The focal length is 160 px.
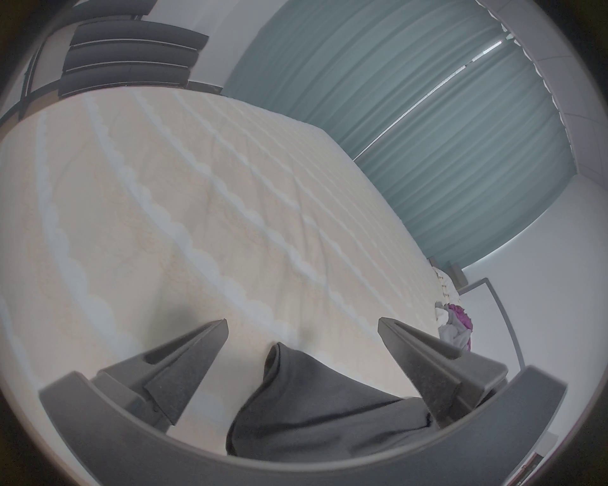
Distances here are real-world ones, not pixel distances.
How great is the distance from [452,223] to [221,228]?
1788 millimetres

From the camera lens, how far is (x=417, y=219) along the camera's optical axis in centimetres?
130.9

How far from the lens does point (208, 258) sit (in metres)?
0.12

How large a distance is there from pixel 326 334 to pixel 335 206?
0.26m

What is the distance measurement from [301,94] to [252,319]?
1.68 meters

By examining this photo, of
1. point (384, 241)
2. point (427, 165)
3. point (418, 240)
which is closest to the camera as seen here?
point (384, 241)

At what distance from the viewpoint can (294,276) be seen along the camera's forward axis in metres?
0.17

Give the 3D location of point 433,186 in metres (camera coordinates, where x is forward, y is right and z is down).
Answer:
(1.110, 1.097, -0.481)

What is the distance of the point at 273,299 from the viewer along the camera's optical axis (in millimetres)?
139

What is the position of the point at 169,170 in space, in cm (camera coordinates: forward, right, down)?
(12.7, -13.4, -7.3)

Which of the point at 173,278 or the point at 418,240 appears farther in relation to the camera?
the point at 418,240

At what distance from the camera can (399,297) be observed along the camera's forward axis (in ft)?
1.10

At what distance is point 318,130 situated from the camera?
0.86m

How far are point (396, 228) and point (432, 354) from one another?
0.83m

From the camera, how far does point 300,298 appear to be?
15.8cm

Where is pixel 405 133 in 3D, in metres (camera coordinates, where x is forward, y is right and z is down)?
(1.005, 0.795, -0.856)

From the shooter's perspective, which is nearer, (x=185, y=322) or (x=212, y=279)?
(x=185, y=322)

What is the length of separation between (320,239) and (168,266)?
0.608 ft

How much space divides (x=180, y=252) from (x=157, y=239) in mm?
20

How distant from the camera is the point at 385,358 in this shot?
0.20 meters

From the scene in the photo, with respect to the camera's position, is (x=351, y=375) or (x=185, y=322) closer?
(x=185, y=322)

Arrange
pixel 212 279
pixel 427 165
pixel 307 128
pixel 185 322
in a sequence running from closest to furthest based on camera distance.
pixel 185 322
pixel 212 279
pixel 307 128
pixel 427 165

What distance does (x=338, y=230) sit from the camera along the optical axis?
29.0 centimetres
